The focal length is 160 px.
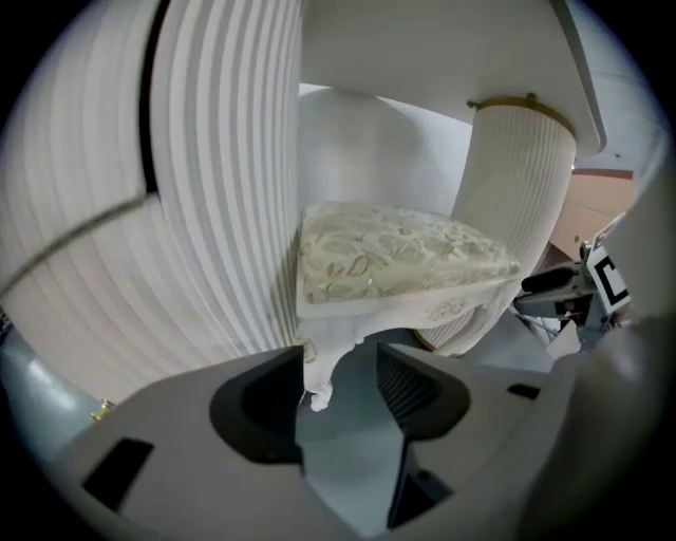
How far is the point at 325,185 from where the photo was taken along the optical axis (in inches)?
22.15

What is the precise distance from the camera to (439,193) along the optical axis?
619 mm

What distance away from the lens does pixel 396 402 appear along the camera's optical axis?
2.85 inches

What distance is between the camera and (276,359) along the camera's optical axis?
7.2 cm

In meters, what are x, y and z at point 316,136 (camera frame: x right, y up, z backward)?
(-0.071, 0.443, -0.433)

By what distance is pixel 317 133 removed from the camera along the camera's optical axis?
16.83 inches

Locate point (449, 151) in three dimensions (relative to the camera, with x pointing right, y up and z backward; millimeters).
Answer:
(469, 502, -495)

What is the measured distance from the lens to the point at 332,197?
60.8cm

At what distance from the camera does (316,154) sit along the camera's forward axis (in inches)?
18.61

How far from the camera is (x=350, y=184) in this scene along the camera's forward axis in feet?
1.920

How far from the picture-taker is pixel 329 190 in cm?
58.4

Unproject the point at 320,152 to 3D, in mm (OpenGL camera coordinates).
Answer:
(-59, 407, -474)
